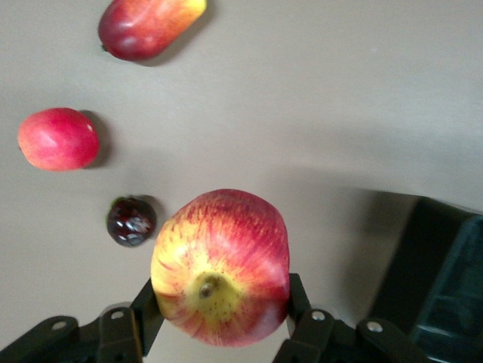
Please work out how wide the apple at (220, 261) is. I need it in centimeters. Leave out the unit.
=> 6.1
distance camera the apple at (220, 261)
I need it in centimeters. Leave out the unit.
=> 11.9
